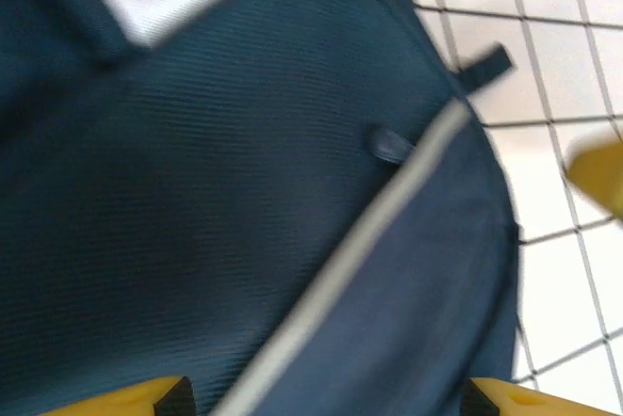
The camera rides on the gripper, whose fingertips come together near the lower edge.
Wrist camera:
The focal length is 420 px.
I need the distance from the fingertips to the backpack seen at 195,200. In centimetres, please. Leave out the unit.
8.5

